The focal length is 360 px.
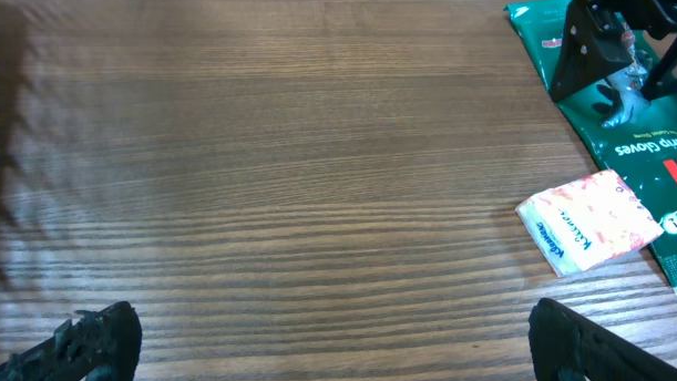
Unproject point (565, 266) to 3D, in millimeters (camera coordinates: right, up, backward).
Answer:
(146, -49, -226)

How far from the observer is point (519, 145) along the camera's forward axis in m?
0.29

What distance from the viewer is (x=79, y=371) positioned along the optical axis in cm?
7.3

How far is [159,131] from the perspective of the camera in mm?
258

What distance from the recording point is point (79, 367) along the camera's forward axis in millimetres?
73

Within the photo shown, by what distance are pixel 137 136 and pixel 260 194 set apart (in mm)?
99

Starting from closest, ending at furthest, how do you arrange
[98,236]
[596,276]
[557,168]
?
[98,236] < [596,276] < [557,168]

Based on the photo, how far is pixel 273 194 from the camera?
24.4 centimetres

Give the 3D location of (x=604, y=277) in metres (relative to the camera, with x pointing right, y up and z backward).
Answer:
(0.181, -0.059, -0.240)

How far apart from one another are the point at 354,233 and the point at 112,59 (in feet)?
0.78

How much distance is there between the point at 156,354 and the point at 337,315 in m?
0.10

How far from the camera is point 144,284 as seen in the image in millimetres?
207

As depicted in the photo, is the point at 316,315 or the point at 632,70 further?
the point at 632,70

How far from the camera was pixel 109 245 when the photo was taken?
215 millimetres

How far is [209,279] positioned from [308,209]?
0.244 feet

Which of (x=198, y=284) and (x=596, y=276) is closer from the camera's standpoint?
(x=198, y=284)

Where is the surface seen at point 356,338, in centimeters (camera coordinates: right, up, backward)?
(1.0, -8.5, -20.5)

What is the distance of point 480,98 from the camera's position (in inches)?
12.23

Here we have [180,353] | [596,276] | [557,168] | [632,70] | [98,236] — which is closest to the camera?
[180,353]

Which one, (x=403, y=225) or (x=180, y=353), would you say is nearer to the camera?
(x=180, y=353)

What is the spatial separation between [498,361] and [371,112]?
0.19m

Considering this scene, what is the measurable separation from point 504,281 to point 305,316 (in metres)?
0.13

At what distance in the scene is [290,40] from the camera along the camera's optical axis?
1.049 feet
